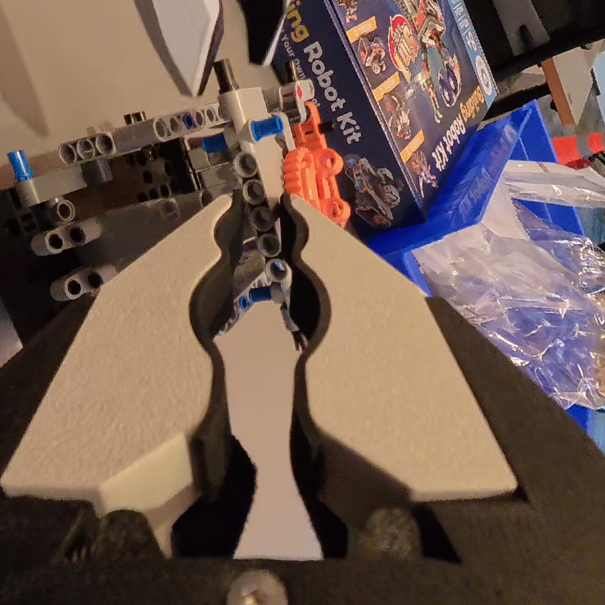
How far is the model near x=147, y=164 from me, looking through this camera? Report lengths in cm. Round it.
Approximately 17 cm
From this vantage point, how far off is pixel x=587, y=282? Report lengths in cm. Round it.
Approximately 45 cm
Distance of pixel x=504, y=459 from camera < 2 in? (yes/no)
No
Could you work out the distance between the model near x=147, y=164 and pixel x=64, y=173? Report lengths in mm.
Approximately 28 mm
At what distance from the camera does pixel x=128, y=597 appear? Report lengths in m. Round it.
Approximately 0.05 m
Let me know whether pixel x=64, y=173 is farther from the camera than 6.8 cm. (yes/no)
Yes
